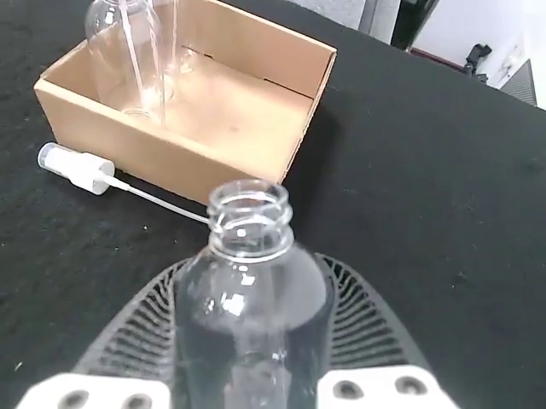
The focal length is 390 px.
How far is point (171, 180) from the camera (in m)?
0.25
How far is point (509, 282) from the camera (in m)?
0.27
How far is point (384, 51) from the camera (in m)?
0.39
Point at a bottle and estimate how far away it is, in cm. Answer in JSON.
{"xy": [254, 296], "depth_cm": 11.9}
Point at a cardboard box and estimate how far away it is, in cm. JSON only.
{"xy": [254, 87], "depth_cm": 33.7}
